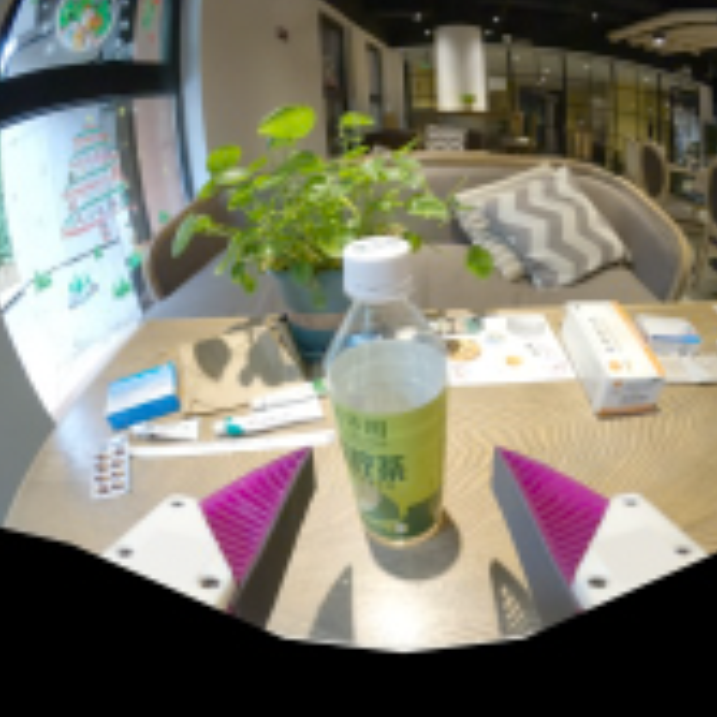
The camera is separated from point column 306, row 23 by 83.4 in.
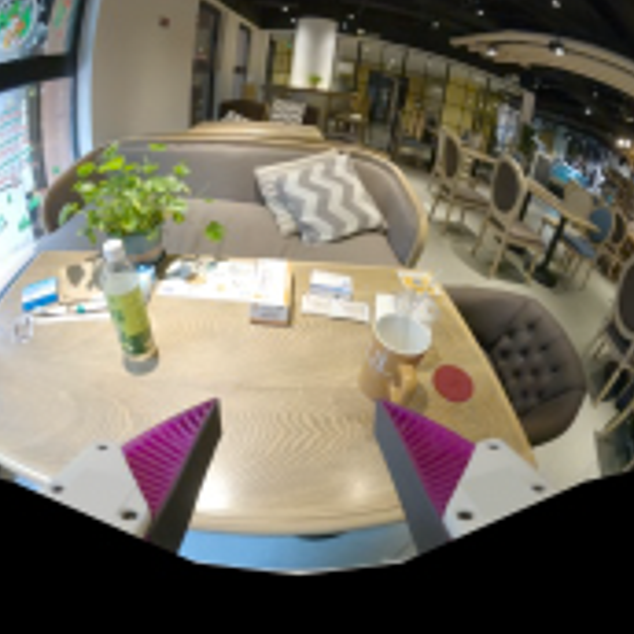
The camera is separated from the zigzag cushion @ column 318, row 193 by 53.1 in.
